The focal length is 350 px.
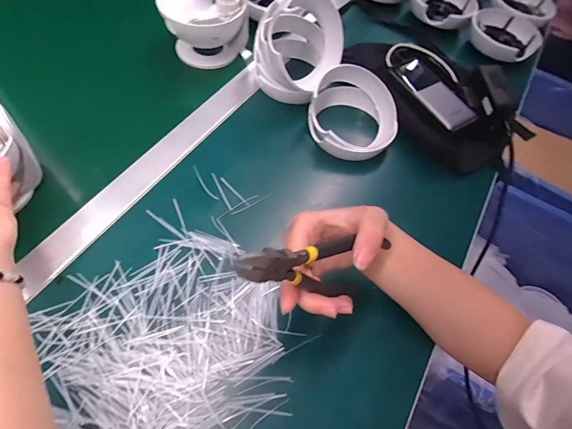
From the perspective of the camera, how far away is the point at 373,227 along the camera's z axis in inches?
9.39

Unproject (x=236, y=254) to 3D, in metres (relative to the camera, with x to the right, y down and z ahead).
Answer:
(-0.053, 0.042, 0.369)

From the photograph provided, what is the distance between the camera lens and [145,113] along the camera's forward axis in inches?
24.50

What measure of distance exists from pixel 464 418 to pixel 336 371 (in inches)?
16.03

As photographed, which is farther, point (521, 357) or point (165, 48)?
point (165, 48)

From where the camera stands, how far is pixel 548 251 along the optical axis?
78.3cm

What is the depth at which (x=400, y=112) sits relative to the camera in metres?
0.47

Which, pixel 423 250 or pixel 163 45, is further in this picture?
pixel 163 45

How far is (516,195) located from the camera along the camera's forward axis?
725 mm

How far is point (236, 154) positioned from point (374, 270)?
0.755ft

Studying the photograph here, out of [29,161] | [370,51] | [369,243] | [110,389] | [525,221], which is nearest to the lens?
[369,243]

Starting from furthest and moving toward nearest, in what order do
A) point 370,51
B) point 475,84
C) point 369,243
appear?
point 370,51 → point 475,84 → point 369,243

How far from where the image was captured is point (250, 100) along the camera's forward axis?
0.50 metres

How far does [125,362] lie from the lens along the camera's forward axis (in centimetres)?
30.3

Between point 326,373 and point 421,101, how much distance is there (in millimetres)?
361

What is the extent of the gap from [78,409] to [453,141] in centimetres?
49.3

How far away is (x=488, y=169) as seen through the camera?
0.49 metres

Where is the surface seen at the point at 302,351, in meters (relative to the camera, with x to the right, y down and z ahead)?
(0.016, 0.127, 0.325)

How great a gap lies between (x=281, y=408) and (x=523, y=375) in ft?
0.69

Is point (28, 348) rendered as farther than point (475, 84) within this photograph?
No

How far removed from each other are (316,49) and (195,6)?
183 mm

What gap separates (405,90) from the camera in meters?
0.47

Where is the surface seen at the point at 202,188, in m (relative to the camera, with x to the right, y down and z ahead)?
(-0.097, -0.031, 0.408)
